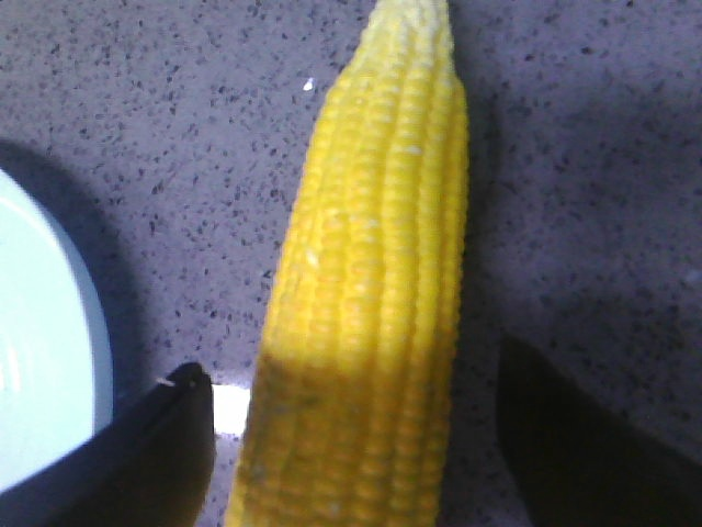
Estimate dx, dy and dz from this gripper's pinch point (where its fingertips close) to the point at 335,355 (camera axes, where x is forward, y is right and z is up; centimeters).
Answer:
(0.1, -0.6, 0.9)

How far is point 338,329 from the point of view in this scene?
11.8 centimetres

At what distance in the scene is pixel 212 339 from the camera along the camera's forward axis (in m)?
0.17

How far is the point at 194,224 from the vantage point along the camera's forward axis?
0.18m

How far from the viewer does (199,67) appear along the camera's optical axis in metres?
0.19

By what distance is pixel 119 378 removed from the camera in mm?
182

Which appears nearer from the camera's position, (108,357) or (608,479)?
(608,479)

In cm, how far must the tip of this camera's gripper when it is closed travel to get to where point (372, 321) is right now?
1.7

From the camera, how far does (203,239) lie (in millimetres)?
179

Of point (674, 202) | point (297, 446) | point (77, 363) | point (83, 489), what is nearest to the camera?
point (83, 489)

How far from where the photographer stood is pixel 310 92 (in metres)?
0.17

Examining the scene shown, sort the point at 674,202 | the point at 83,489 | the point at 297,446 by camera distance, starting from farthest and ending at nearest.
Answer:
1. the point at 674,202
2. the point at 297,446
3. the point at 83,489

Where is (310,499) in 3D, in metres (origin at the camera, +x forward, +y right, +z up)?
(0.113, -0.008, -0.051)

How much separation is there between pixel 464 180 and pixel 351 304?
4.5 centimetres

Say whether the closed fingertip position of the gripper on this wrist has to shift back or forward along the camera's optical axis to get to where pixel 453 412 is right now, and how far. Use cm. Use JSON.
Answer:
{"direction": "forward", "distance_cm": 3.6}

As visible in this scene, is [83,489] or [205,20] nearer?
[83,489]

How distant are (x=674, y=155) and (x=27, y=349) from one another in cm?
20.9

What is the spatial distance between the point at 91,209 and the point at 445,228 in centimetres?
13.0

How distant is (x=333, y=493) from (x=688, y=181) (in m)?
0.12

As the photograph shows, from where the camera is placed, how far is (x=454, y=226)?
12.9cm

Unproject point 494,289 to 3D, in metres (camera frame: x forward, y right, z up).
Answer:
(0.154, 0.042, -0.011)

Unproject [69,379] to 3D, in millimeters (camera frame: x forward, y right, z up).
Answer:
(174, -89, -41)

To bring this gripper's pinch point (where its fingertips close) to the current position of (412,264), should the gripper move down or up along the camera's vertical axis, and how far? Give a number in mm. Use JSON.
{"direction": "up", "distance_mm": 29}

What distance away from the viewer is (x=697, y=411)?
13.8 cm

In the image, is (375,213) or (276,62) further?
(276,62)

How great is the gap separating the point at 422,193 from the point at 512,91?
0.189ft

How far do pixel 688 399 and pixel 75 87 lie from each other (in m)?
0.22
